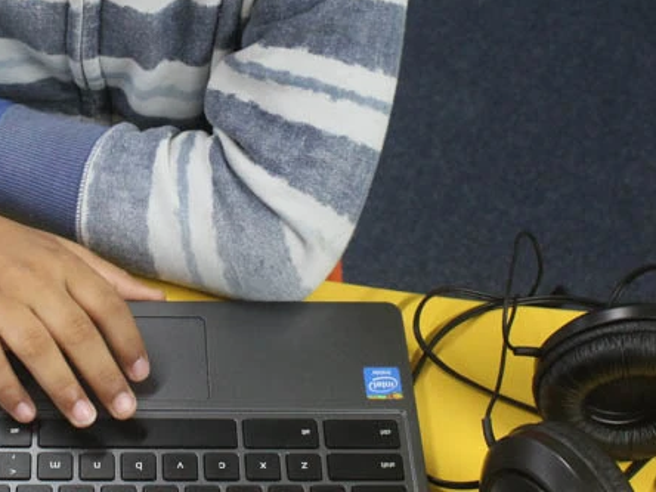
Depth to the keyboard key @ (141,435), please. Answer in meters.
0.756 m.
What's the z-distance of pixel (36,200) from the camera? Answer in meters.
0.858 m.
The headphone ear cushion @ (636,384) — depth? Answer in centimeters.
76.8 cm.
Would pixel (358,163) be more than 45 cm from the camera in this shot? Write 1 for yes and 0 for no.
1
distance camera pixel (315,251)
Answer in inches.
33.1 in.
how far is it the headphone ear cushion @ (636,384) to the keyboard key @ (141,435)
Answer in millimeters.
225 mm.
